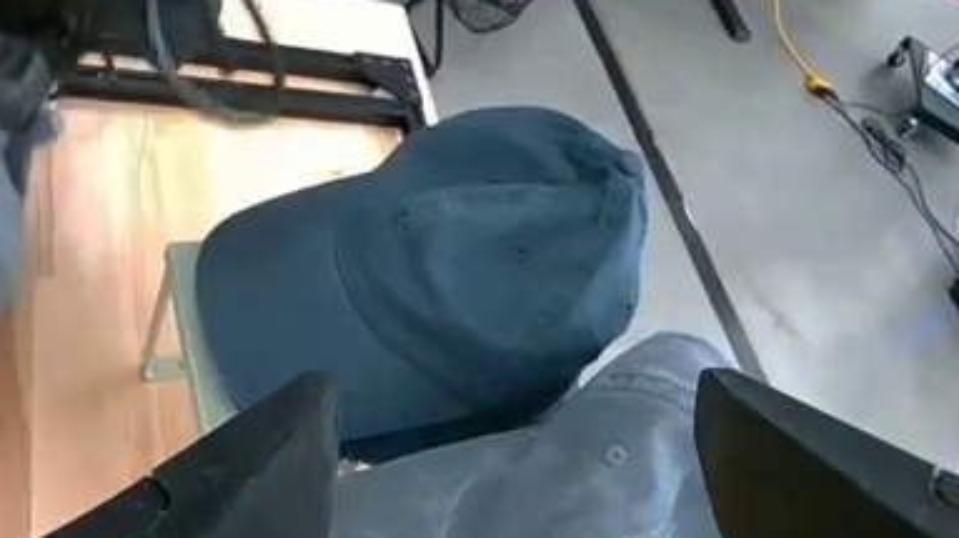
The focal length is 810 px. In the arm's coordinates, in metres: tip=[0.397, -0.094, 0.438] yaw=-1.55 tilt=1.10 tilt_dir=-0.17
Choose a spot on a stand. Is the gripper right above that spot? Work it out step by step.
Stand: pixel (184, 321)
Spot straight below the gripper: below the image
Error right in the image ≈ -0.053 m
Error up in the image ≈ 0.191 m
Image right, in the arm's axes = (cos(yaw), sin(yaw)) = (cos(-1.55), sin(-1.55)) = (0.021, -1.000)
Image up, in the arm's axes = (-sin(yaw), cos(yaw)) = (1.000, 0.021)
Move = error right × image right + error up × image up = -0.053 × (0.021, -1.000) + 0.191 × (1.000, 0.021) = (0.190, 0.057) m
Goal = tip + move = (0.397, -0.094) + (0.190, 0.057) = (0.587, -0.037) m
Distance to move = √(0.190² + 0.057²) = 0.198 m
Lined up (within 0.02 m)? 0.198 ≥ 0.02, so no
